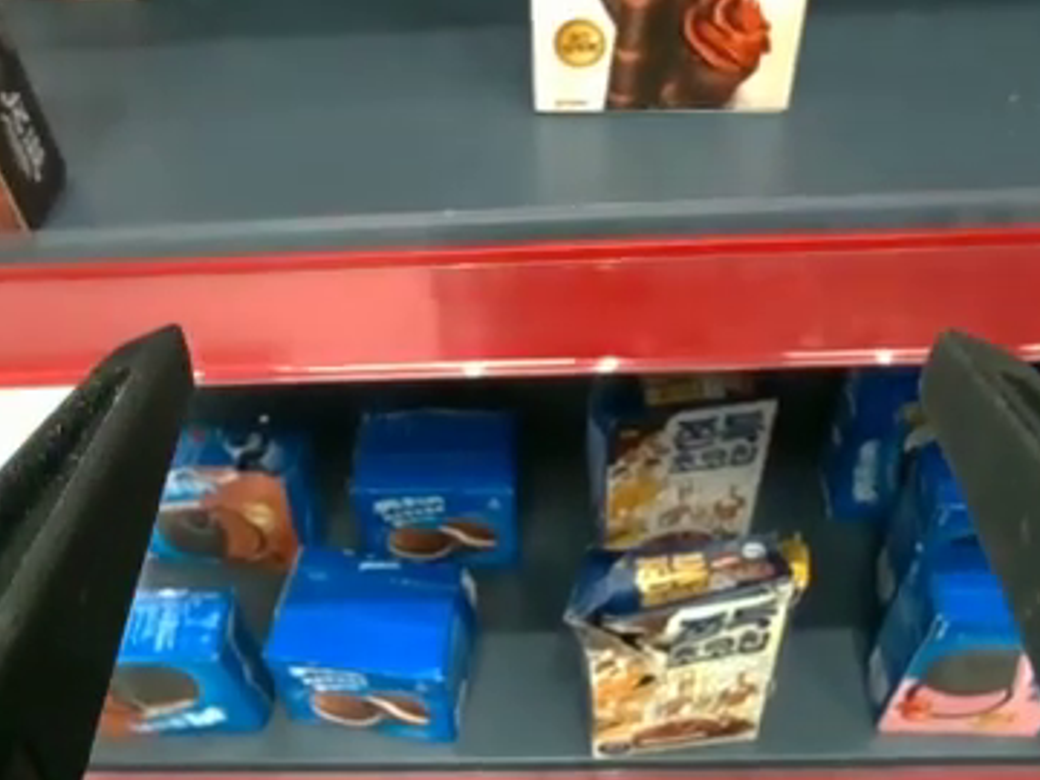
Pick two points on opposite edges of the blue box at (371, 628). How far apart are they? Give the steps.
Actual span ≈ 10.6 cm
Edges: (357, 727), (381, 562)
Span in the image = √((381 - 357)² + (727 - 562)²) = 167 px
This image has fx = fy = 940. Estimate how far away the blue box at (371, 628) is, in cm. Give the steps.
Depth = focal length · actual span / span in the image = 940 · 10.6 / 167 = 59.7 cm
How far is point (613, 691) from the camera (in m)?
0.53
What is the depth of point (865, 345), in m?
0.28
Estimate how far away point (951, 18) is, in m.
0.35
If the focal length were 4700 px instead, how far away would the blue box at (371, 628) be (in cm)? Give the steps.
Depth = focal length · actual span / span in the image = 4700 · 10.6 / 167 = 298.3 cm
